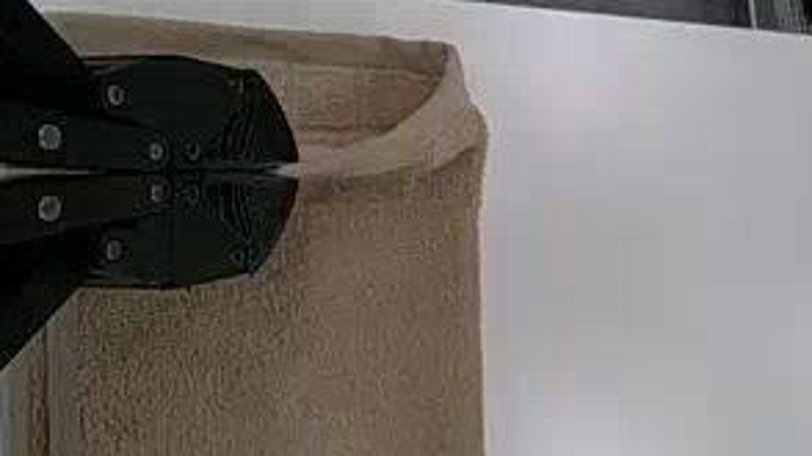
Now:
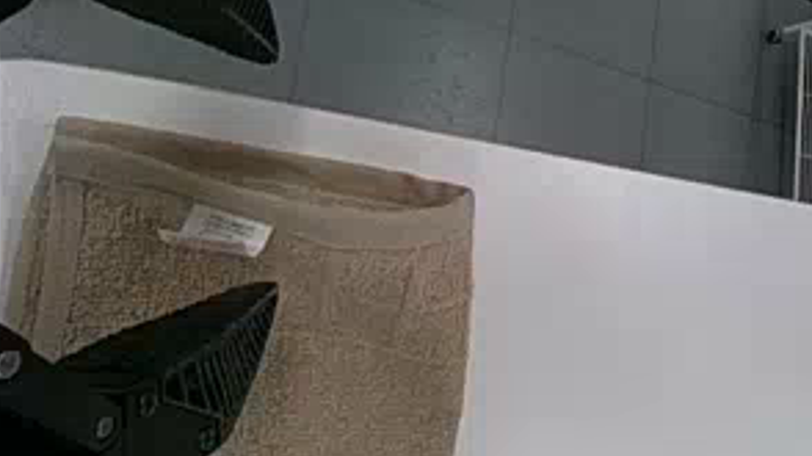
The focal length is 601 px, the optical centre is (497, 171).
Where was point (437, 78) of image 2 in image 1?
hidden
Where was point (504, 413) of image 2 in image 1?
[521, 261]
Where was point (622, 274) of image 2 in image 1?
[610, 116]
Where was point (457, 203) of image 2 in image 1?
[436, 57]
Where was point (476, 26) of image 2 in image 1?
out of view
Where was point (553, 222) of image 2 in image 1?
[534, 72]
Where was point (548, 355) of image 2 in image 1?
[552, 201]
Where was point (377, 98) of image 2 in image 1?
hidden
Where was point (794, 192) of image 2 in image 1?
hidden
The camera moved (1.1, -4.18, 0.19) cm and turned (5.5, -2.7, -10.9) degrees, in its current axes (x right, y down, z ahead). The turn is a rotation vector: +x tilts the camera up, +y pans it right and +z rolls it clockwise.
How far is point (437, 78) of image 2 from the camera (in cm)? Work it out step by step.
Match in image 1: hidden, so can't triangulate
Depth ≈ 117.7 cm
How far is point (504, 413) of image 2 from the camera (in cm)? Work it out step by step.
Match in image 1: (521, 261)
Lens distortion: small
With the camera's turn undone = (521, 261) rotated by (-5.5, 2.7, 10.9) degrees = (527, 327)
Shift in y = 327 − 413 = -86 px
Pixels from centre = 327 − 171 = 156 px
Depth = (focal length × move down − pixels from centre × move ahead) ÷ shift = (601 × (-4.18) − 156 × 0.19) ÷ (-86) = (-2512.18 − 29.64) ÷ (-86) = -2541.82 ÷ (-86) = 29.6 cm
